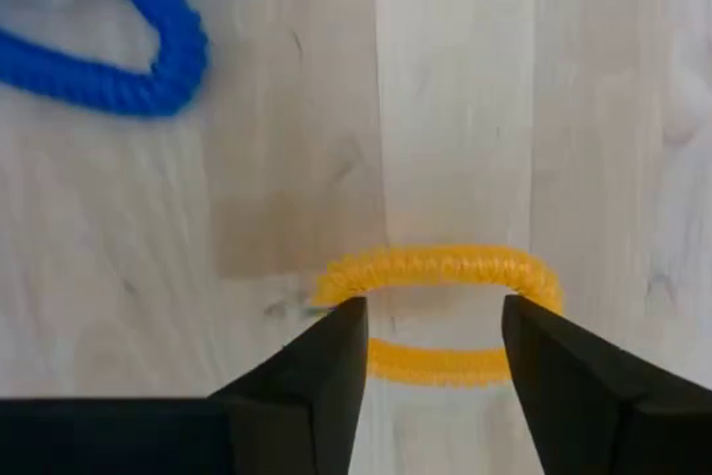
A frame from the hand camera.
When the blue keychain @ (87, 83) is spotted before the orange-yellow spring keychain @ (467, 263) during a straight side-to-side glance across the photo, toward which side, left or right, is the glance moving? Right
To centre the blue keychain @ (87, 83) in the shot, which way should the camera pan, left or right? Left
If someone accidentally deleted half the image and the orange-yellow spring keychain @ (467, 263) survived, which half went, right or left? Left
